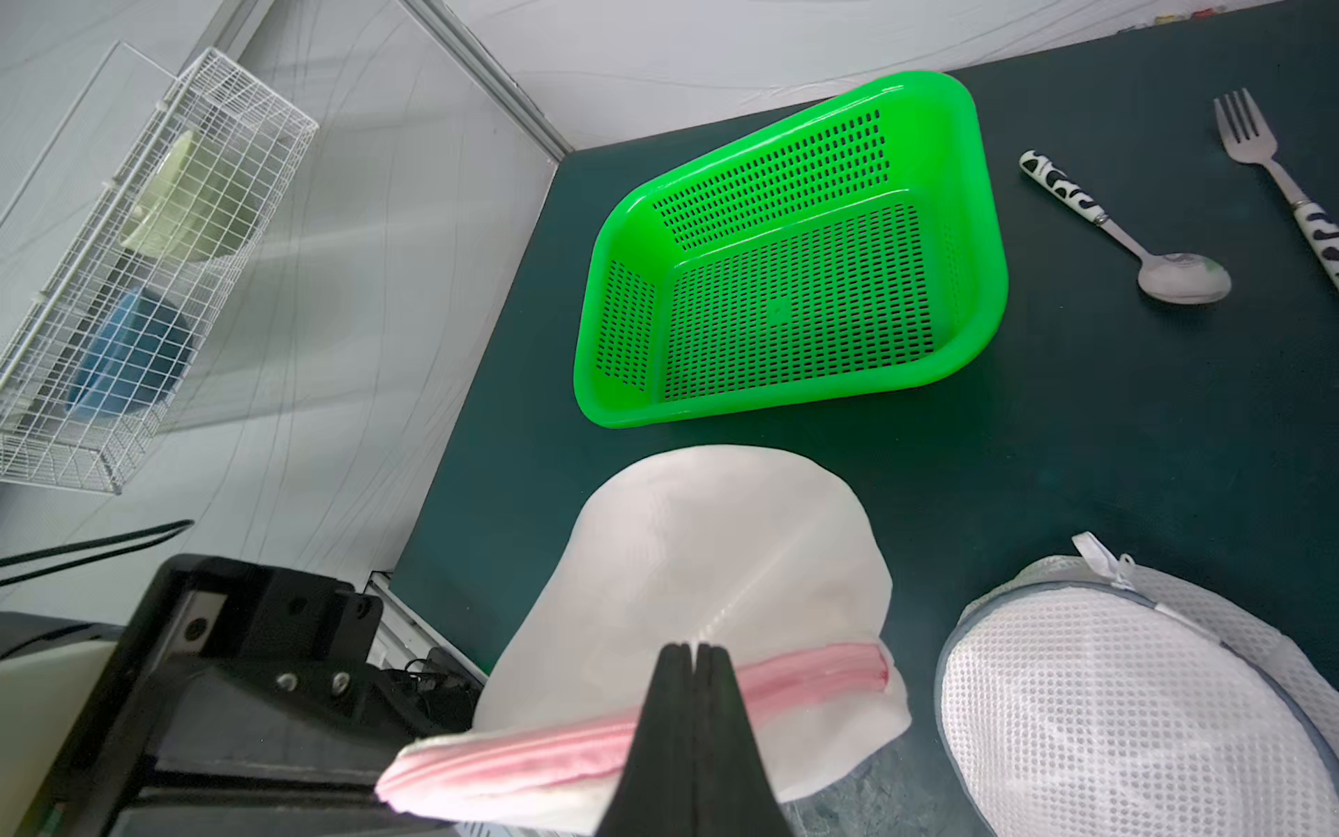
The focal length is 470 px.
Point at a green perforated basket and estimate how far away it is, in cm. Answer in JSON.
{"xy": [797, 271], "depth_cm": 50.1}
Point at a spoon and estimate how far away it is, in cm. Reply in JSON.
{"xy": [1178, 277], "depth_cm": 33.1}
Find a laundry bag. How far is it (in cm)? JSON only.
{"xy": [1137, 713], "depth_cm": 23.1}
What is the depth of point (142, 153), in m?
0.434
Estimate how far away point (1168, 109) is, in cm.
38.4
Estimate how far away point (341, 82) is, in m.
0.603
